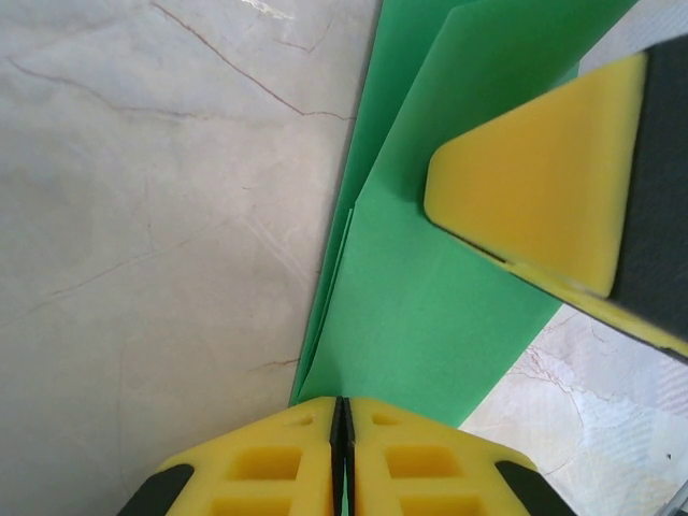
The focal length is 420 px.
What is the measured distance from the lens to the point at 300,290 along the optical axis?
0.086m

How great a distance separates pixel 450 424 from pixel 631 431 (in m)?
0.191

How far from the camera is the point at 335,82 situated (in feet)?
0.282

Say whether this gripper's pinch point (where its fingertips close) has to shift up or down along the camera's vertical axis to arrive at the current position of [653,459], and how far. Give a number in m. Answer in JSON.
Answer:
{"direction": "down", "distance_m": 0.100}

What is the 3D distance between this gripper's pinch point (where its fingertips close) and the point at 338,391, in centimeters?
0.6

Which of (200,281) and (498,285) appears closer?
(200,281)

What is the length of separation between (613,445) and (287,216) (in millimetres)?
240

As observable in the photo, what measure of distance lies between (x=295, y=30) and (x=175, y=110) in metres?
0.029

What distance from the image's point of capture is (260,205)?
0.078 meters

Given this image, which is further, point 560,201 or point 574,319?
point 574,319

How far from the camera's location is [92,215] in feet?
0.201

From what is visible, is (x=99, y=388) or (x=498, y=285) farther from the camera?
(x=498, y=285)

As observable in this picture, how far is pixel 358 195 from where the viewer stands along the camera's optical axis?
9.1cm

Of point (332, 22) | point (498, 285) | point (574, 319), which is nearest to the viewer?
point (332, 22)

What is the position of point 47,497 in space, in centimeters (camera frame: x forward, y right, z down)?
(6.2, -4.3, 3.5)

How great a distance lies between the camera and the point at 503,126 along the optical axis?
73 millimetres

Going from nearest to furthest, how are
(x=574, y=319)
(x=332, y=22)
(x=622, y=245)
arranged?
(x=622, y=245), (x=332, y=22), (x=574, y=319)

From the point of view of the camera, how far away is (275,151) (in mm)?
79

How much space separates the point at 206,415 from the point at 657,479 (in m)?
0.355

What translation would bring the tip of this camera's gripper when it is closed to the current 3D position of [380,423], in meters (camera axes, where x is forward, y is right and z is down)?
(-0.015, 0.007, -0.005)

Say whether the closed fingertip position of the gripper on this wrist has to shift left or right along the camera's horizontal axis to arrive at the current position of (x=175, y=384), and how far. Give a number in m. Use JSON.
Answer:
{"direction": "left", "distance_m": 0.028}

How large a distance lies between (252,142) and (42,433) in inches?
2.20

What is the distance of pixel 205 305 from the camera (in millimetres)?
74

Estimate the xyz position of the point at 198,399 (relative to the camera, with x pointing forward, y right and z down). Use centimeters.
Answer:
(7.5, -2.5, 2.5)

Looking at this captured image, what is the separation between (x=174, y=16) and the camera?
65 millimetres

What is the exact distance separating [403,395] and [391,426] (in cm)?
3.5

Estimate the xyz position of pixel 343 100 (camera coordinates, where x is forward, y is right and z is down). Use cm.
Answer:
(8.8, 0.1, -3.3)
